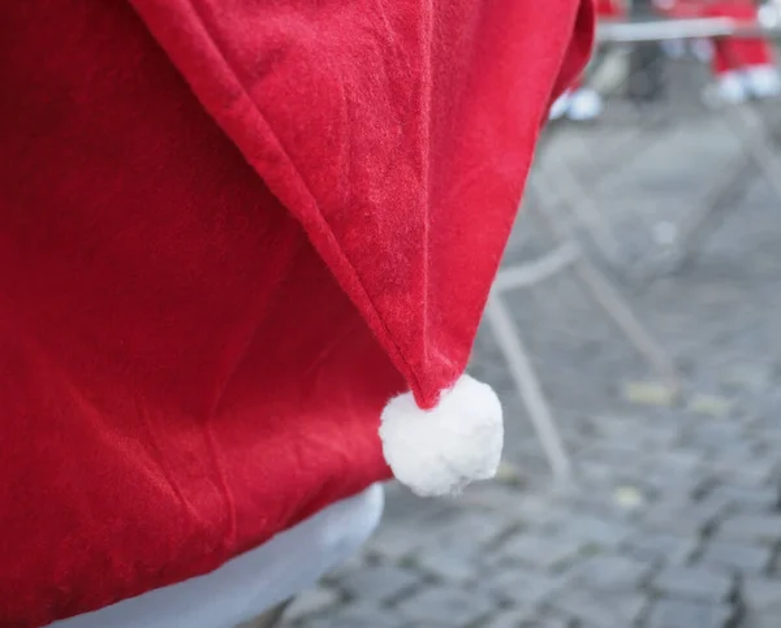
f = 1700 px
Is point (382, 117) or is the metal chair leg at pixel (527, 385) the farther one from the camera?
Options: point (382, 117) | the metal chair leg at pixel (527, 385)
the metal chair leg at pixel (527, 385)

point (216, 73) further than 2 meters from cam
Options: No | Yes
No

